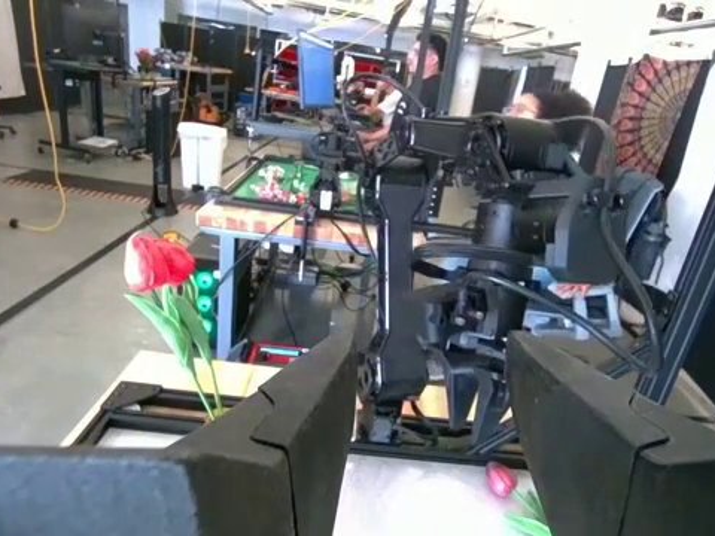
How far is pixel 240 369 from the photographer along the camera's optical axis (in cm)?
81.2

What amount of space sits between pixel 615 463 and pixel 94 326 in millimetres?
2763

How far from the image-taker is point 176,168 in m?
4.486

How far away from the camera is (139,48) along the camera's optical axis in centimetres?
508.2

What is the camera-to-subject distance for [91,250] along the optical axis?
326.2 cm

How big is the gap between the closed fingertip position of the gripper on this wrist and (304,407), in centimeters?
4.7

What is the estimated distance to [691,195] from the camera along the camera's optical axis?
2546 millimetres

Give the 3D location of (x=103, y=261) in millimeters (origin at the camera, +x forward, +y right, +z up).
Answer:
(3150, -1593, 41)

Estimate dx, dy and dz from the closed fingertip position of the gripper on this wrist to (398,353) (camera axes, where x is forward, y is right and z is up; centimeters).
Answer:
(48.1, 3.2, -8.5)

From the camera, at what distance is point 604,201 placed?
0.325 meters

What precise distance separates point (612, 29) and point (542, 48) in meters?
0.611

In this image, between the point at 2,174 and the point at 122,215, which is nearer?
the point at 122,215

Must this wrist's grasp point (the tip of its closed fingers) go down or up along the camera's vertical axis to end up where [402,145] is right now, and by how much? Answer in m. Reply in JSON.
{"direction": "up", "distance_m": 0.162}

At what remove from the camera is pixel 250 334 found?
212.0 cm

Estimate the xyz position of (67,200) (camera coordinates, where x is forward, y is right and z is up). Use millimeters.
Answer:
(4063, -2335, 547)

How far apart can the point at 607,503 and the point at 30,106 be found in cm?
683.9

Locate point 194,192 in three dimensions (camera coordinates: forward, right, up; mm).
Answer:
(4344, -1421, 658)

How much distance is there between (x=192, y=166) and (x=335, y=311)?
2441 millimetres

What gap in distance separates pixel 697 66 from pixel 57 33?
5.551m

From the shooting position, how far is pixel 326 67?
278.4cm

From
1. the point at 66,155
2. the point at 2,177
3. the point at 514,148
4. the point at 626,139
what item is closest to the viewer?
the point at 514,148

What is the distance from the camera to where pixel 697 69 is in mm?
2755

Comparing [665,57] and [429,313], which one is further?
[665,57]

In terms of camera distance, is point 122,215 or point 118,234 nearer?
point 118,234

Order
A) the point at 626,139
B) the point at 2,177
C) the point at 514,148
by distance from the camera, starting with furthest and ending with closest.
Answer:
1. the point at 2,177
2. the point at 626,139
3. the point at 514,148

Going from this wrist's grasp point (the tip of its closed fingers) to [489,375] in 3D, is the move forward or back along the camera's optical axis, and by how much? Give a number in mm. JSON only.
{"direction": "forward", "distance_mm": 287}

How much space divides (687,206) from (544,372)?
122.62 inches
